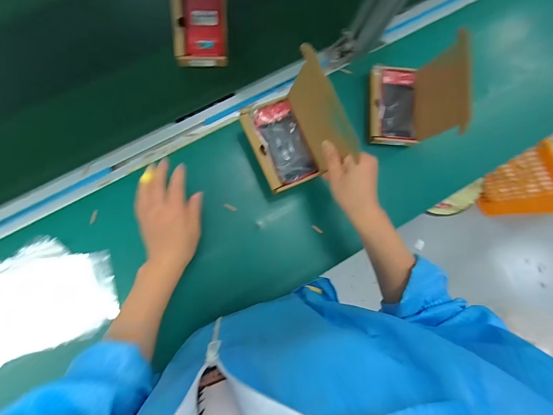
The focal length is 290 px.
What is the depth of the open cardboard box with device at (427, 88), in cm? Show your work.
Opposite edges: (462, 28), (462, 133)
Actual size ≈ 17.2 cm
Apparent size = 133 - 28 = 105 px
Distance = focal length × actual size / apparent size = 290 × 17.2 / 105 = 47.5 cm
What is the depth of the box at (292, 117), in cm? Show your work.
Opposite edges: (303, 43), (357, 157)
Actual size ≈ 17.4 cm
Apparent size = √((357 - 303)² + (157 - 43)²) = 126 px
Distance = focal length × actual size / apparent size = 290 × 17.4 / 126 = 40.0 cm
